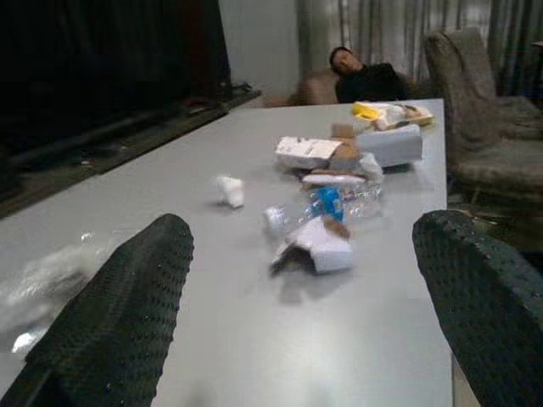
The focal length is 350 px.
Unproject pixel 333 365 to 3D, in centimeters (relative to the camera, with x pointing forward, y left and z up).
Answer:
(25.9, -4.3, -12.1)

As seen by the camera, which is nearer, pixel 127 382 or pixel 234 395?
pixel 127 382

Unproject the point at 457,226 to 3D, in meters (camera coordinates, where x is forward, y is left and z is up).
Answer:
(0.083, -0.044, -0.006)

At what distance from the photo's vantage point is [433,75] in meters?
1.250

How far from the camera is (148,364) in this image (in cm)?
7.1

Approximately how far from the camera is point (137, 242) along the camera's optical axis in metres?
0.082

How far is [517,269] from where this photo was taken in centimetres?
6.7

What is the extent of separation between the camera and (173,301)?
0.281 ft

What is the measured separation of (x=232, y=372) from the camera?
26.4cm

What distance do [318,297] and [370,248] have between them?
0.321 ft

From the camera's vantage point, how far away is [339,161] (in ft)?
1.801

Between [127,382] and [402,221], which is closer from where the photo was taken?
[127,382]

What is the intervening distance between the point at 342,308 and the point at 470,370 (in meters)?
0.242

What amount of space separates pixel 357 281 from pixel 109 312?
1.007 ft

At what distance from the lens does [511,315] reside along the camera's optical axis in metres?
0.062

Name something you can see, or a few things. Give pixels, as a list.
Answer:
- person (370, 80)

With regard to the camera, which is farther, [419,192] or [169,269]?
[419,192]

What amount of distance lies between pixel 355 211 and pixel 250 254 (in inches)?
5.82
